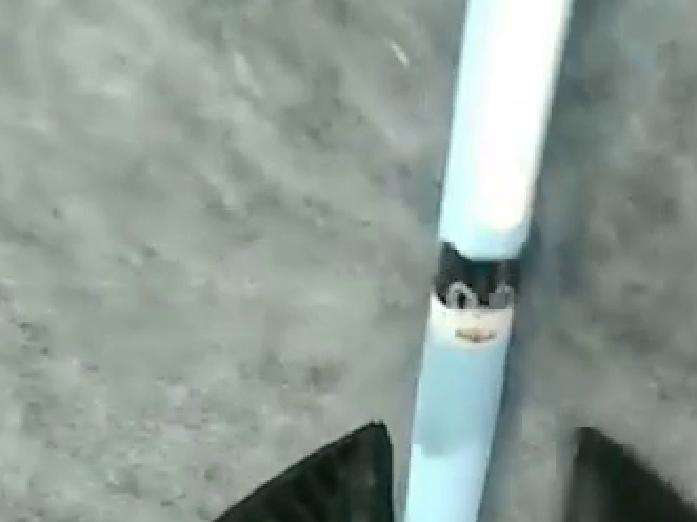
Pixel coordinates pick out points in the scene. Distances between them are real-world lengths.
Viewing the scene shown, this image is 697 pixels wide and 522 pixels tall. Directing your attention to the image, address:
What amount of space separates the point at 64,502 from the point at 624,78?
11.4 centimetres

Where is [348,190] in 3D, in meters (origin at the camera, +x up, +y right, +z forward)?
(0.009, 0.000, 0.124)

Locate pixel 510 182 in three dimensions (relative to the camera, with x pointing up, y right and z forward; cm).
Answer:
(0.9, 1.9, 11.2)

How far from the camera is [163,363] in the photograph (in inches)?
5.69

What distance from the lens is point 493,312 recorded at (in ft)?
0.400

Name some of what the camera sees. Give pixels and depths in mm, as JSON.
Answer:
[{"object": "light blue pen", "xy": [500, 121], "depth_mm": 108}]

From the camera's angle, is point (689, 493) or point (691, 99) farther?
point (689, 493)

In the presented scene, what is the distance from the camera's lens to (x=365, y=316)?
134 millimetres

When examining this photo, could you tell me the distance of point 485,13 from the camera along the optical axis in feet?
0.335

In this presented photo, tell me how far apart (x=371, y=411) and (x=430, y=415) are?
13mm

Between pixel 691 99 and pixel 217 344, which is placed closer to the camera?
pixel 691 99

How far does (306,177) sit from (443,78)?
2.2 centimetres

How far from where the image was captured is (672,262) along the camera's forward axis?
12.1 centimetres

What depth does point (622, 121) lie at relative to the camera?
4.43 inches

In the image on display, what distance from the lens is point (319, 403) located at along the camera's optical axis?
14.4cm

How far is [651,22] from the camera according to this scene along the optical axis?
0.106m
